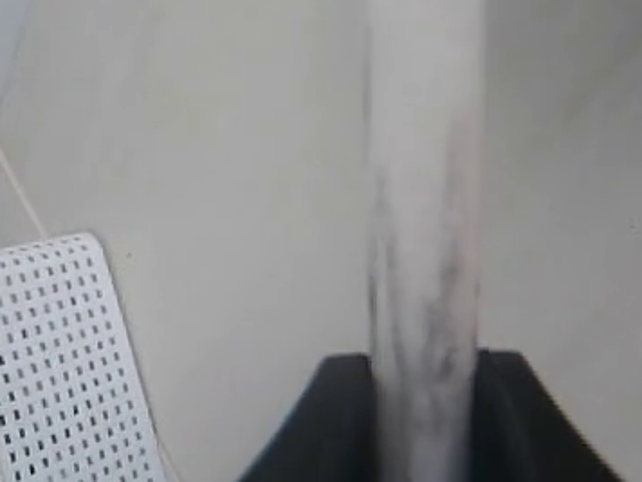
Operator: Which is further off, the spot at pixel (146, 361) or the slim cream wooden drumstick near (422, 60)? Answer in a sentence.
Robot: Of the pair the spot at pixel (146, 361) and the slim cream wooden drumstick near (422, 60), the one farther out is the spot at pixel (146, 361).
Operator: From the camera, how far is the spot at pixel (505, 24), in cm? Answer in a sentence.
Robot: The spot at pixel (505, 24) has a depth from the camera of 29.5 cm.
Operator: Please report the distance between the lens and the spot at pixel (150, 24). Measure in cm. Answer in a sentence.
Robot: Measured from the camera, the spot at pixel (150, 24) is 46.1 cm away.
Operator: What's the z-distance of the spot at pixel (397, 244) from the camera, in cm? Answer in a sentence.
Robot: The depth of the spot at pixel (397, 244) is 10.4 cm.
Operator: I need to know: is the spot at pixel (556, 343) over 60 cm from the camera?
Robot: no
